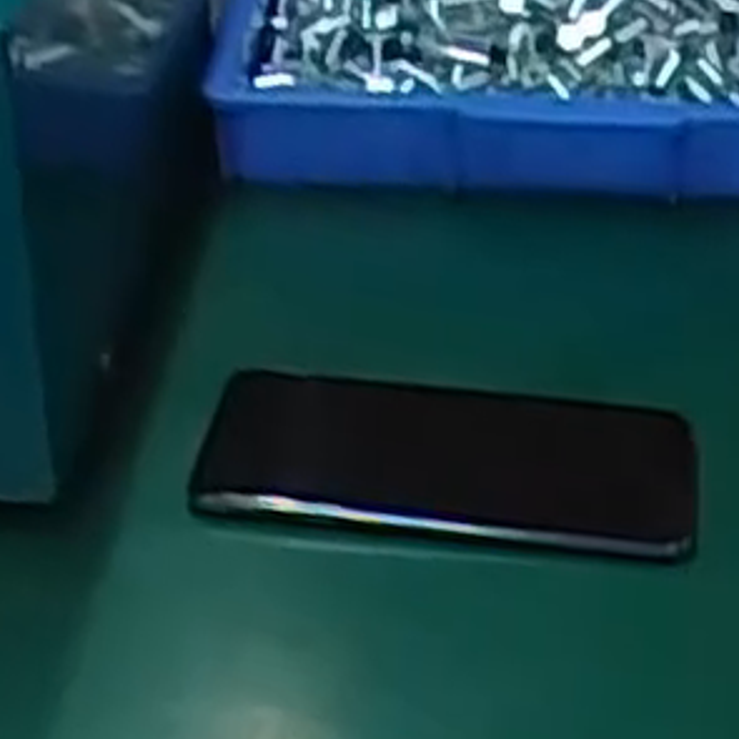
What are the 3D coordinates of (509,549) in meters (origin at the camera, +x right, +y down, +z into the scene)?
(0.043, 0.055, 0.530)

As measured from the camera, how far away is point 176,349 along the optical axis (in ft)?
2.015

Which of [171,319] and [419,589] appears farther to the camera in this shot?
[171,319]

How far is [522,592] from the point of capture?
525 mm

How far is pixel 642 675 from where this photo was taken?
506 millimetres

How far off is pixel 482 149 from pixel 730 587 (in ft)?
0.790

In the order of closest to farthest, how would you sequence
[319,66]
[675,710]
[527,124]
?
[675,710] → [527,124] → [319,66]

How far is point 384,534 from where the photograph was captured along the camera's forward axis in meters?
0.536

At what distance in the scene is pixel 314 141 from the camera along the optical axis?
70.1cm

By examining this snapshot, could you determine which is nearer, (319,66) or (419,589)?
(419,589)

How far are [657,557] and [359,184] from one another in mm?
246

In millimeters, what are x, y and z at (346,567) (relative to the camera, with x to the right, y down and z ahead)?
(-7, 60, 532)

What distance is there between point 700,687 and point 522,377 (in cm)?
14.4

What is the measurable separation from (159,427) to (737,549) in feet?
0.628

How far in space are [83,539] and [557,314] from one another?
214 millimetres

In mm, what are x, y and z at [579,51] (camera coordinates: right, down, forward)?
(88, -132, 735)

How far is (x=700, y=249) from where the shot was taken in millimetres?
694

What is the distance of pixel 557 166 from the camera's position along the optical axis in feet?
2.302

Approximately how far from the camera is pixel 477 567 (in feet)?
1.735

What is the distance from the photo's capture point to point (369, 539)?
53.6cm

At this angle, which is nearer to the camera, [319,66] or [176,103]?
[176,103]

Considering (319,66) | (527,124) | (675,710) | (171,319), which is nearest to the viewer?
(675,710)

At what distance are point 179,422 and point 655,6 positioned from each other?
30.0cm
